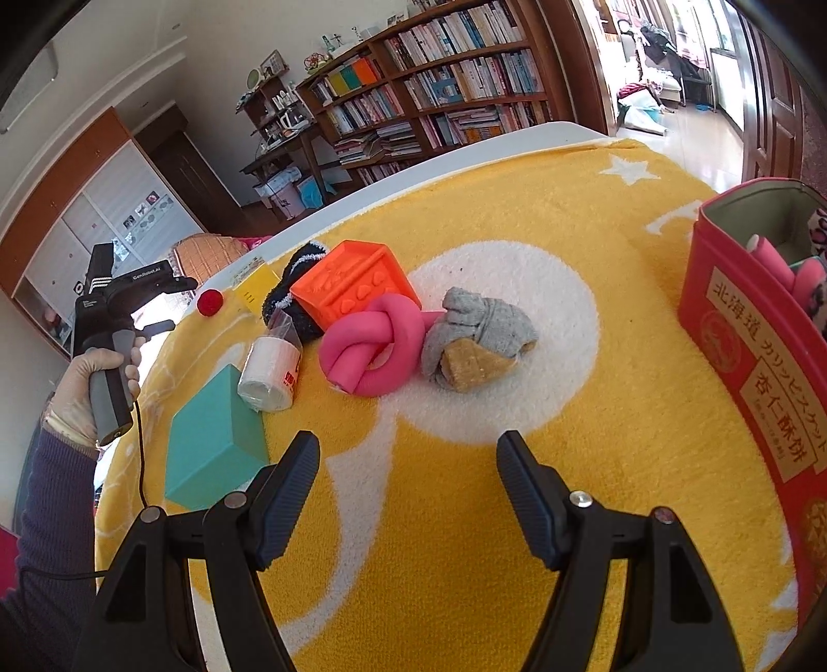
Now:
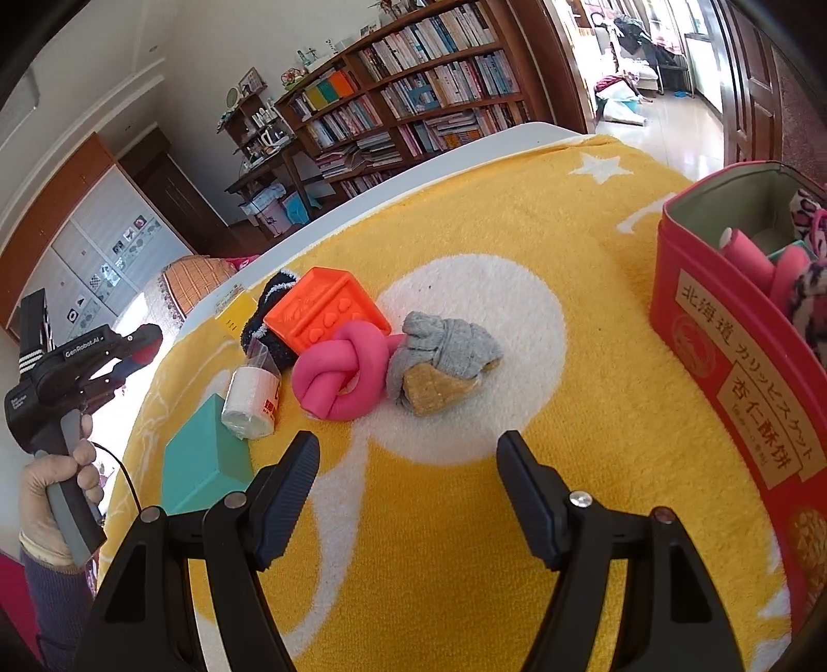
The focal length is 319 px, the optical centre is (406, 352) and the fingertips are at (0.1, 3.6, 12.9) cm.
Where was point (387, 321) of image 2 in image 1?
[418, 299]
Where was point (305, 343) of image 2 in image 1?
[336, 313]
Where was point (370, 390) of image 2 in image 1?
[403, 364]
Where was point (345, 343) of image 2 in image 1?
[381, 315]
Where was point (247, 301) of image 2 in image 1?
[268, 273]
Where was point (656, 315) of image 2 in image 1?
[684, 311]
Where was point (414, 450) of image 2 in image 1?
[445, 428]
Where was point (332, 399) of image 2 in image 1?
[361, 373]
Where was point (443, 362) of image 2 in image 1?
[485, 338]
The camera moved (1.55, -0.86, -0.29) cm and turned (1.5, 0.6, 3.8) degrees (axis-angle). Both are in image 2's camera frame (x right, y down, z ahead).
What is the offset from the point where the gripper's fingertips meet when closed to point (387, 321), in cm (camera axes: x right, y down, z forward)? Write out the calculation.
In image 1: (418, 299)
Lens distortion: small
Without the rotation = (418, 299) rotated by (-1.5, -0.6, -3.8) degrees = (411, 307)
Shift in x = 411 - 387 = 24 px
Pixels from centre = 411 - 406 = 5 px
Depth = (focal length * move right - pixels from centre * move ahead) / shift = (319 * 1.55 - 5 * (-0.29)) / 24 = (494.45 - (-1.45)) / 24 = 495.9 / 24 = 20.7 cm
Right of the camera = (x - centre x) * depth / focal length = (387 - 406) * 20.7 / 319 = -1.2 cm
Down from the camera = (y - centre y) * depth / focal length = (321 - 352) * 20.7 / 319 = -2.0 cm
Offset = (right, down, depth) - fingertips = (-1.2, -2.0, 20.7) - (0.1, 3.6, 12.9) = (-1.3, -5.6, 7.8) cm
Between the fingers? no
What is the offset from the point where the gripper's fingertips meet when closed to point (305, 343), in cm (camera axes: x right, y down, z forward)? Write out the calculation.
In image 1: (336, 313)
Lens distortion: small
Without the rotation = (336, 313) rotated by (-1.5, -0.6, -3.8) degrees = (331, 326)
Shift in x = 331 - 305 = 26 px
Pixels from centre = 331 - 406 = -75 px
Depth = (focal length * move right - pixels from centre * move ahead) / shift = (319 * 1.55 - (-75) * (-0.29)) / 26 = (494.45 - 21.75) / 26 = 472.7 / 26 = 18.2 cm
Right of the camera ~ -6.0 cm
Down from the camera ~ -0.6 cm
Offset = (right, down, depth) - fingertips = (-6.0, -0.6, 18.2) - (0.1, 3.6, 12.9) = (-6.1, -4.2, 5.3) cm
Between the fingers? no
